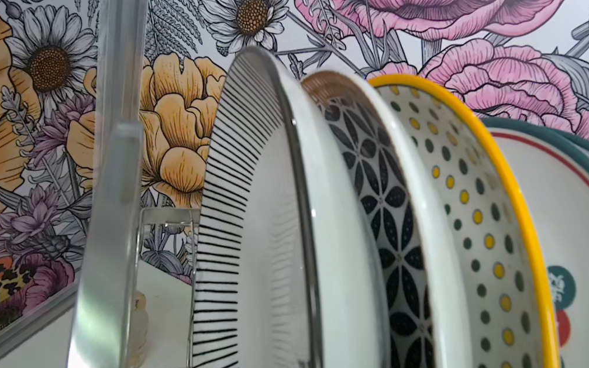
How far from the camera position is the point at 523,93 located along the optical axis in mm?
402

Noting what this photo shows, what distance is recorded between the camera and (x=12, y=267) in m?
0.550

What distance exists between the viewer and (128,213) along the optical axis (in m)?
0.139

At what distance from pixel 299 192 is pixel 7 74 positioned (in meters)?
0.477

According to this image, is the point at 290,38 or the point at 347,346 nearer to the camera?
the point at 347,346

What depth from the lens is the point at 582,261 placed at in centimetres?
14.0

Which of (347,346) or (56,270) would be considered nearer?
(347,346)

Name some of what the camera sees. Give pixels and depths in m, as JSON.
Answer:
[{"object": "striped plate", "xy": [246, 260], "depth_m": 0.226}]

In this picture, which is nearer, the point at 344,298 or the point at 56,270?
the point at 344,298

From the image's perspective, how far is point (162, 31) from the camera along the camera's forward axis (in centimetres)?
54.4

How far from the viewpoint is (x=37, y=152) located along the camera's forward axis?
51.9 cm

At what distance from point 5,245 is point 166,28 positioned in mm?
314

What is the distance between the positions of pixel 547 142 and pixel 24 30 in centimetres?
50.4

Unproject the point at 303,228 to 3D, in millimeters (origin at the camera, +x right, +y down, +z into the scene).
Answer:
(3, 9, 89)

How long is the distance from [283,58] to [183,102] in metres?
0.161

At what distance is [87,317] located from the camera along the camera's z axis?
0.112 metres

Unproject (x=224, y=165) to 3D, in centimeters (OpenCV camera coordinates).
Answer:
(-3.7, -1.0, 22.7)

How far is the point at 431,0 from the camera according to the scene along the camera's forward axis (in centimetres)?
40.9
